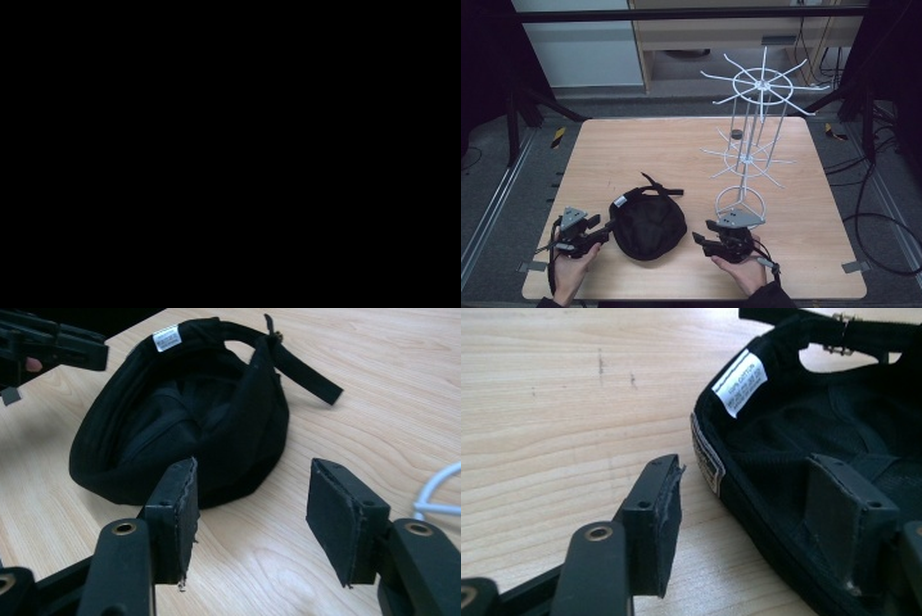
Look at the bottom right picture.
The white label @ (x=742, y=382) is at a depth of 145 millimeters.
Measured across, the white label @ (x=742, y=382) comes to 17 millimeters.
